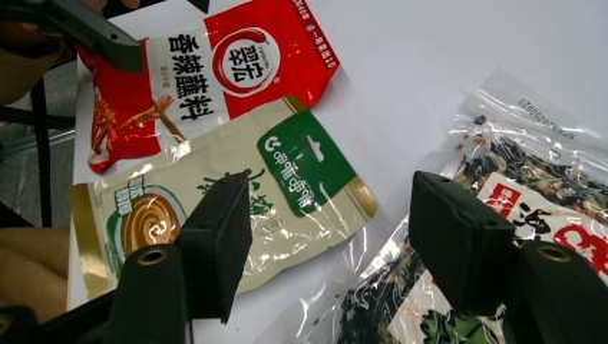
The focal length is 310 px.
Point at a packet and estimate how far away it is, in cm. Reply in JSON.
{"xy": [222, 68], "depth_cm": 28.6}
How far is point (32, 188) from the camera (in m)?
1.08
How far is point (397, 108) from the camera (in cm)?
24.5
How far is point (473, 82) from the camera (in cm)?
25.0
